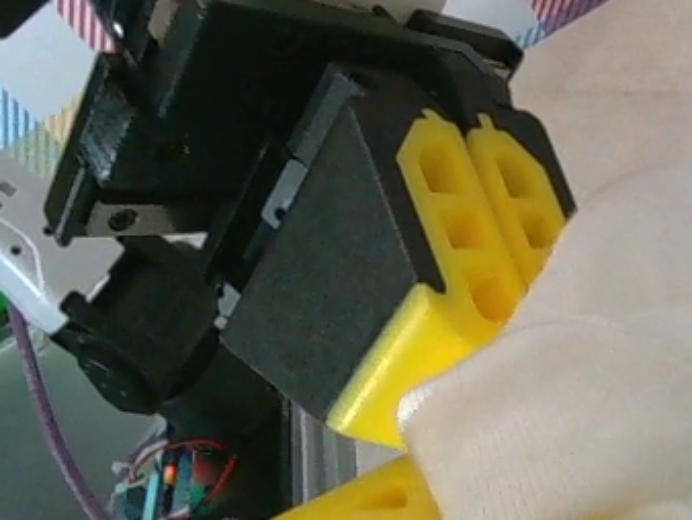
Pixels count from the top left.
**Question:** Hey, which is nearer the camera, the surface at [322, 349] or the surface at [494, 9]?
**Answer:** surface at [322, 349]

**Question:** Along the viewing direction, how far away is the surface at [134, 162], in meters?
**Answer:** 0.154

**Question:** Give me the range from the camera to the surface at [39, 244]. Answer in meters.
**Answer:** 0.442

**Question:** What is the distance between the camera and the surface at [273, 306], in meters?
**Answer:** 0.153

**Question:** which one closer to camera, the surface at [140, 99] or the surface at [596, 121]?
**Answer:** surface at [140, 99]

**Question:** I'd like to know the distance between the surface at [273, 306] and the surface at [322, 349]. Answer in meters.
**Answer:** 0.015

